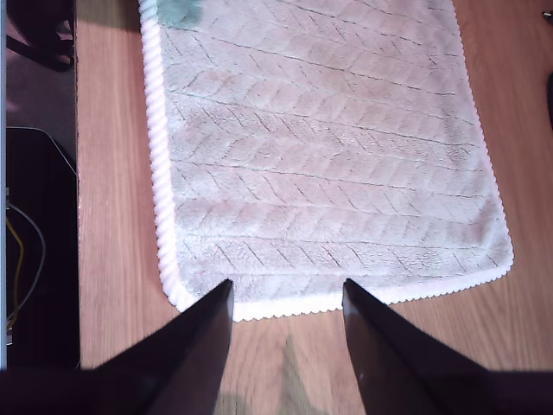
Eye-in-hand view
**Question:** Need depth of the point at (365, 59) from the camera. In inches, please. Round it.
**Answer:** 12

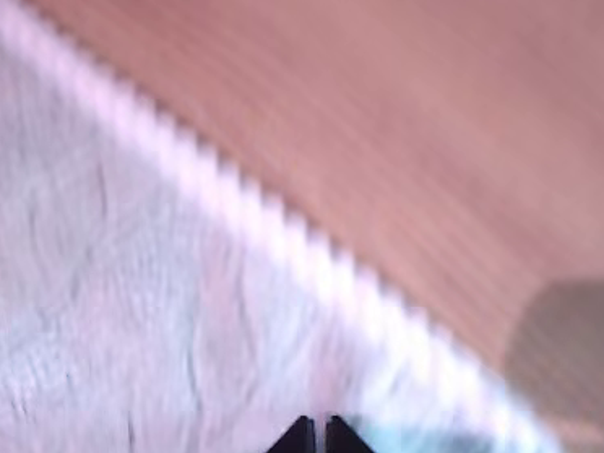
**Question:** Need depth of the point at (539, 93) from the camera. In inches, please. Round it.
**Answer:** 6

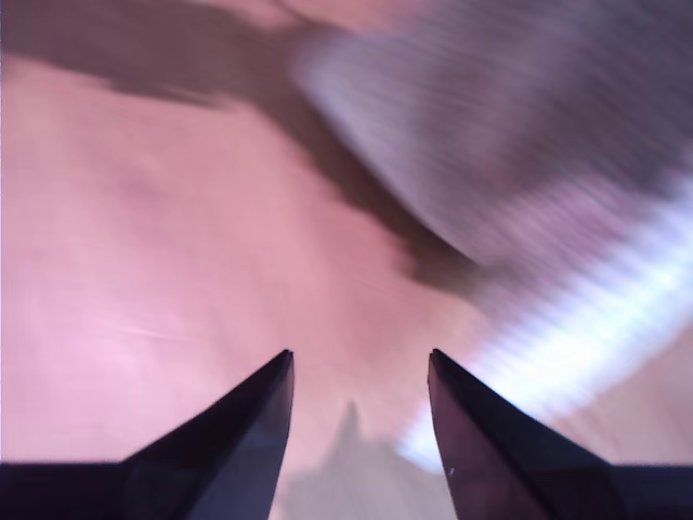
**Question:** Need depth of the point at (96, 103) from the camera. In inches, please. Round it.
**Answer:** 10

